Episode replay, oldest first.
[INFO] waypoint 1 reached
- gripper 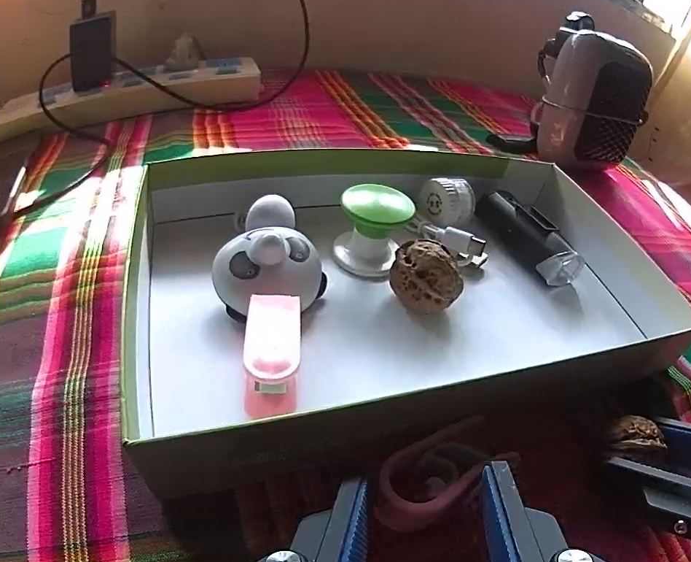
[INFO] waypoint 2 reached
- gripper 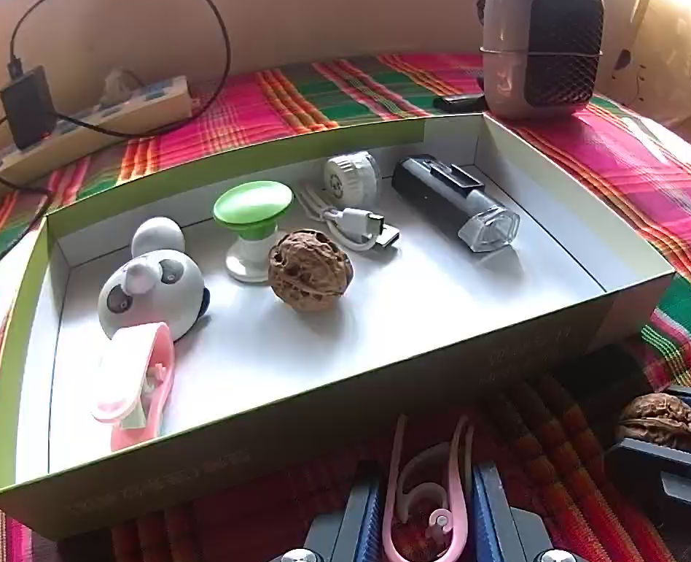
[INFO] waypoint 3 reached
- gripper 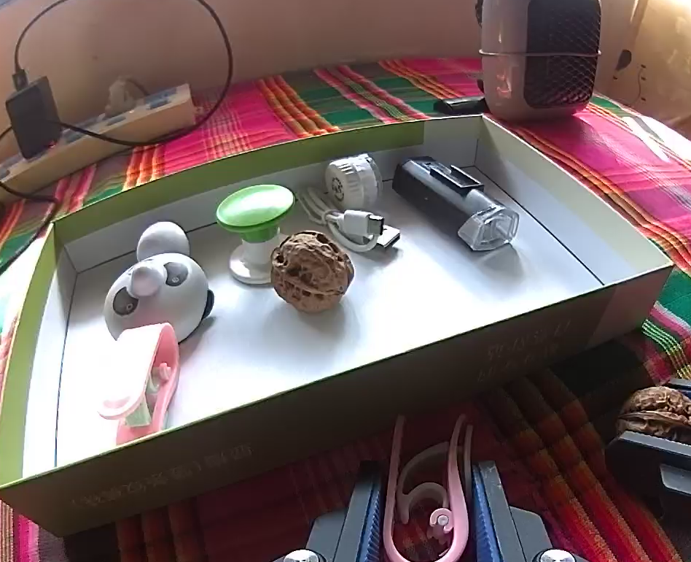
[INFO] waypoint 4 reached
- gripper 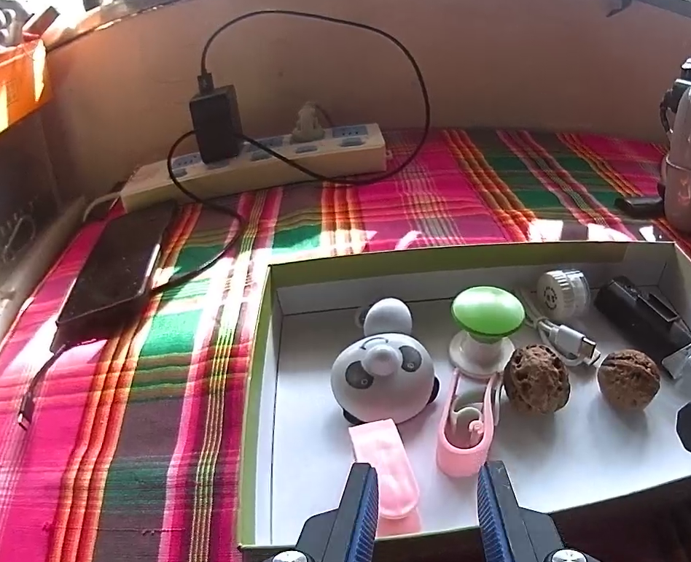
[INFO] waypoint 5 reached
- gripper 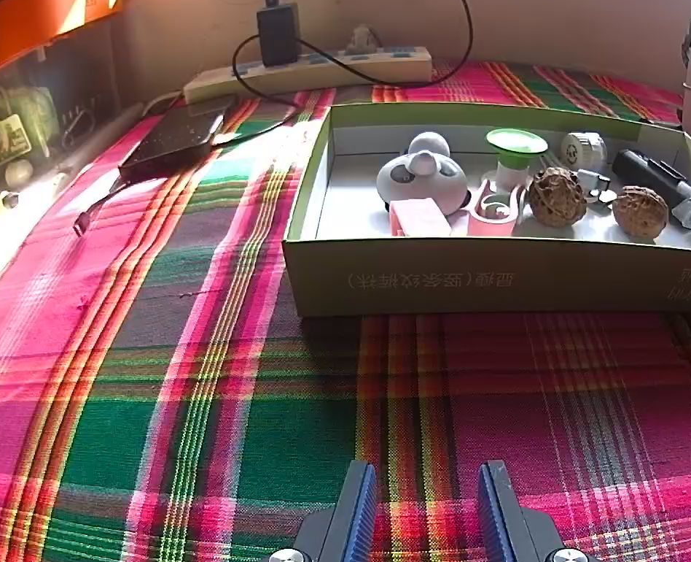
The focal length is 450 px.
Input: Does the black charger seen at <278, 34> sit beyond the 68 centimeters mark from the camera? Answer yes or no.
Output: No
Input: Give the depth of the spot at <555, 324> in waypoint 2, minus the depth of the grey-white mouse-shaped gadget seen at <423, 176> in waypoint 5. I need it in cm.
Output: -8.8 centimeters
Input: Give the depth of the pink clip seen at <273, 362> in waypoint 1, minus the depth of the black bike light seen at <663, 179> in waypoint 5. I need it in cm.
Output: -7.6 centimeters
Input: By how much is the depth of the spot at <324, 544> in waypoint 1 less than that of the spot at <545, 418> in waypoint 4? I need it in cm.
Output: 9.8 centimeters
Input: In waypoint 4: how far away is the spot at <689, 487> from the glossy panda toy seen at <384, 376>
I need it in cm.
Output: 13.3 centimeters
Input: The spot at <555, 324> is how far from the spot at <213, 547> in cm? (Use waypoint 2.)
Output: 12.2 centimeters
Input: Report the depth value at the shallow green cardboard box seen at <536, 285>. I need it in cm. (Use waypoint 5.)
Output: 15.3 centimeters
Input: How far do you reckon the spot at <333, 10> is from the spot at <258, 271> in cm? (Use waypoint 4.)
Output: 31.3 centimeters
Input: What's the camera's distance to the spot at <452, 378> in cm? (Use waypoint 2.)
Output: 12.2 centimeters
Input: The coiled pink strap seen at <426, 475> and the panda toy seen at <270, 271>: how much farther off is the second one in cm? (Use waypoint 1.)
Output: 4.2 centimeters
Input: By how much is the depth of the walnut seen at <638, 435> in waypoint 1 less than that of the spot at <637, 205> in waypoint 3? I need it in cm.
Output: 10.8 centimeters
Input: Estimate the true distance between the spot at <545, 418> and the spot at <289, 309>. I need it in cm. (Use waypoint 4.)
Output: 14.5 centimeters
